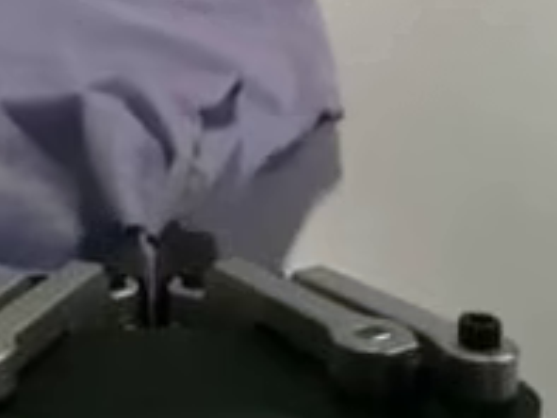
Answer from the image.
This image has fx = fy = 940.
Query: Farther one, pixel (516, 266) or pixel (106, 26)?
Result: pixel (106, 26)
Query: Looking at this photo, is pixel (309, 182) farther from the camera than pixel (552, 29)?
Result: No
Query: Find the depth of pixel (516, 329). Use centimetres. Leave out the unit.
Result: 30.7
